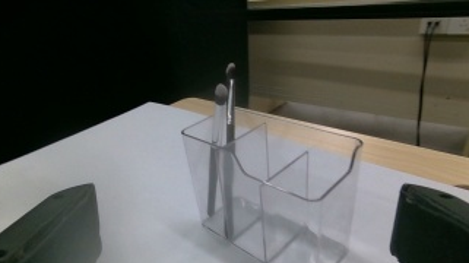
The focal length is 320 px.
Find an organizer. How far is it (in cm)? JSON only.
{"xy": [275, 180], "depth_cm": 22.7}
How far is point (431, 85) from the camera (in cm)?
120.3
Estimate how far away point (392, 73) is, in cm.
127.2
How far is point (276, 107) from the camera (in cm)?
212.4
